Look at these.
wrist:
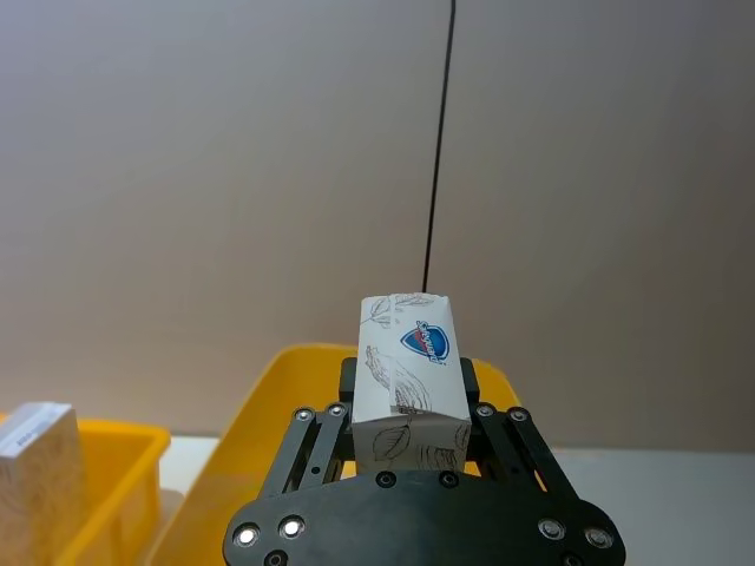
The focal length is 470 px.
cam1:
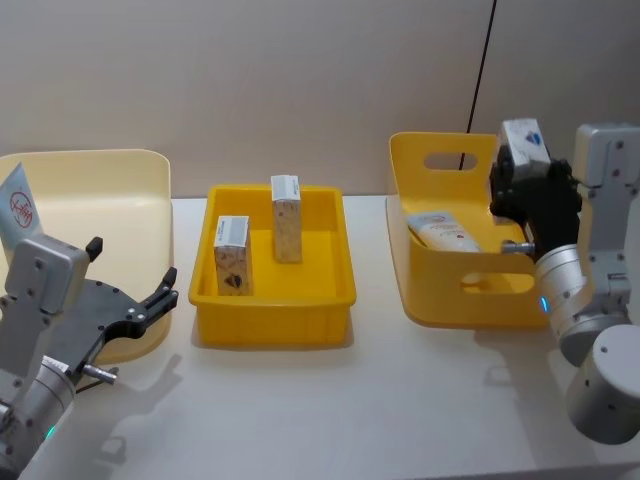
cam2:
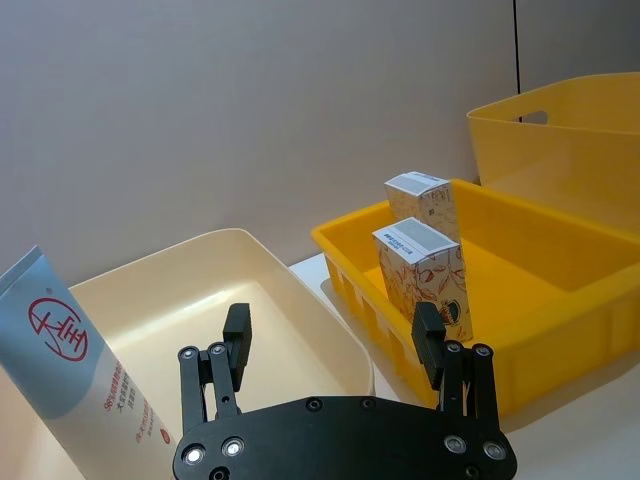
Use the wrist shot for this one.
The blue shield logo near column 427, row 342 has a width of 1.4 centimeters.
